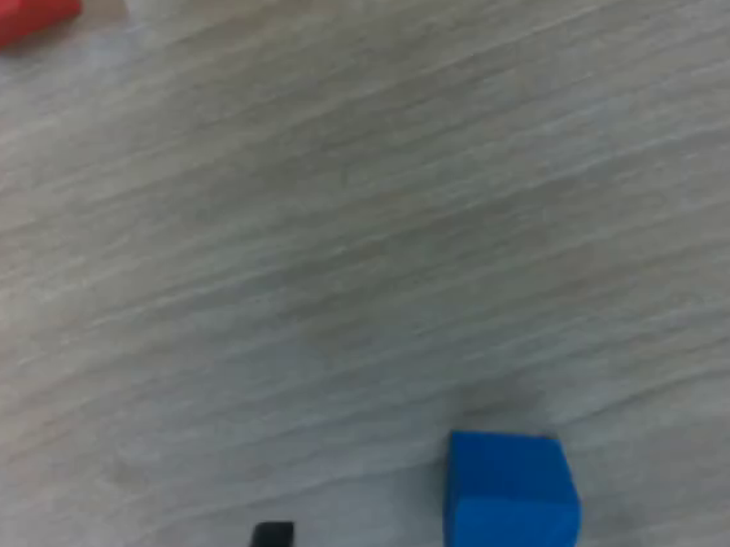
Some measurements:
Query: Compute the depth of point <550, 272> in camera coordinates.
Result: Around 17.3 centimeters
Query: If I drew a straight line from point <320, 384> to point <27, 272>, how long would it be?
Result: Around 7.2 centimeters
Query: What depth would a depth sensor at the camera report for point <449, 78>?
Result: Around 16.1 centimeters
Query: From this vantage point, how far off is point <31, 100>?
Result: Around 16.9 centimeters
Query: Point <31, 100> to point <402, 204>, how far?
Result: Around 8.2 centimeters
Query: Quick one: depth of point <27, 272>?
Result: Around 18.1 centimeters
Query: Point <402, 204> — depth?
Result: Around 17.0 centimeters
